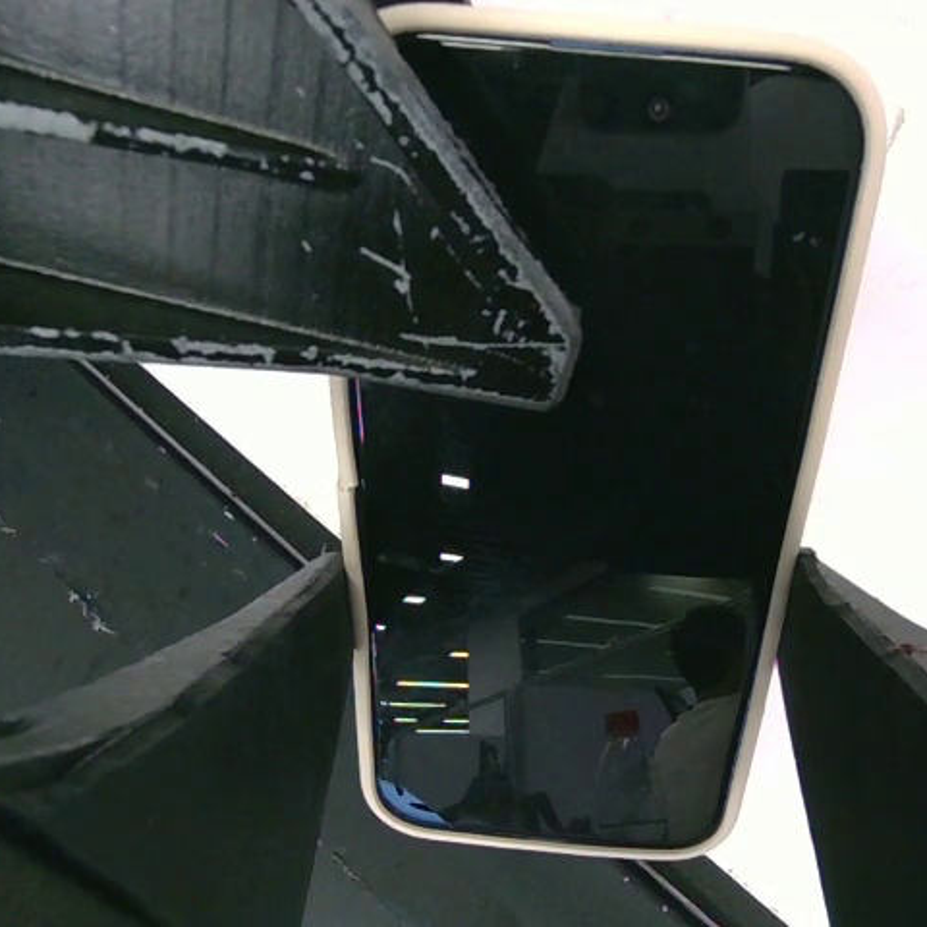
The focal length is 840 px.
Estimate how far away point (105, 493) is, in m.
0.310
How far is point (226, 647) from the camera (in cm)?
9.8
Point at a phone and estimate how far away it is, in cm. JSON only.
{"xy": [574, 532], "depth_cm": 13.1}
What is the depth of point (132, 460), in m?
0.311
